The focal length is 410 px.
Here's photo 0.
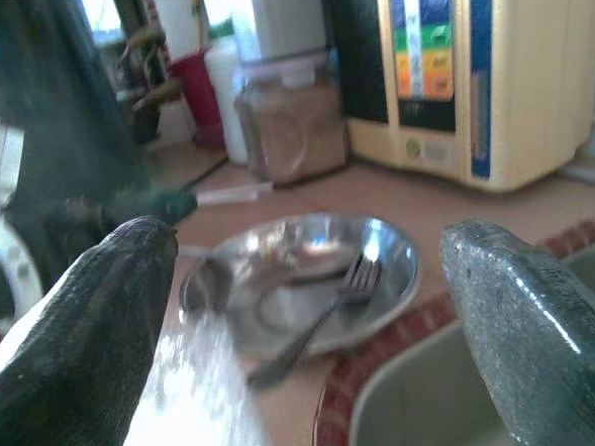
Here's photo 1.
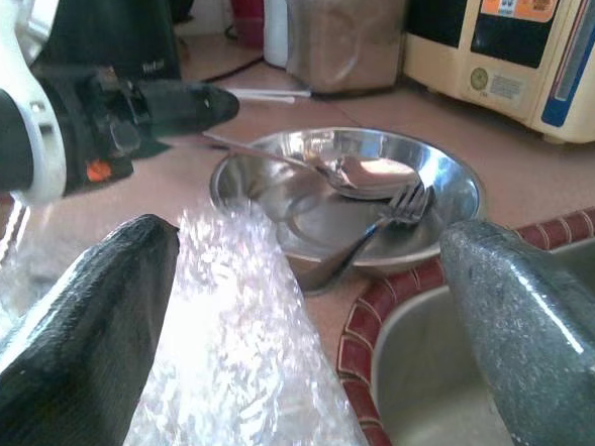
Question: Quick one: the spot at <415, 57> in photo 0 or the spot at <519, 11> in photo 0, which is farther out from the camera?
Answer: spot at <415, 57> in photo 0

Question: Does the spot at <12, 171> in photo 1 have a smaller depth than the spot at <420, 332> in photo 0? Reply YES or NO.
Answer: YES

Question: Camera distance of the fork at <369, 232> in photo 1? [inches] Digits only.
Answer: 8.7

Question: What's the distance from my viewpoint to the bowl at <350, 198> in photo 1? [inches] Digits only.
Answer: 11.3

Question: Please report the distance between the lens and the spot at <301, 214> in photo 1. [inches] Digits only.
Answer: 10.8

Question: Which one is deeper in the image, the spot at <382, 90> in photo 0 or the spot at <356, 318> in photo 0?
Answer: spot at <382, 90> in photo 0

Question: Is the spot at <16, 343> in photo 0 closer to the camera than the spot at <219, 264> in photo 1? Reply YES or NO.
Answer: YES

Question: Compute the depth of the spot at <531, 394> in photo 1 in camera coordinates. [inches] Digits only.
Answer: 2.6

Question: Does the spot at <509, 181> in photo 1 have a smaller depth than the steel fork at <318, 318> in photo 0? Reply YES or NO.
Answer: NO

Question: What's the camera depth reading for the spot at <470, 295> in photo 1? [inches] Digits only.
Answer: 3.3

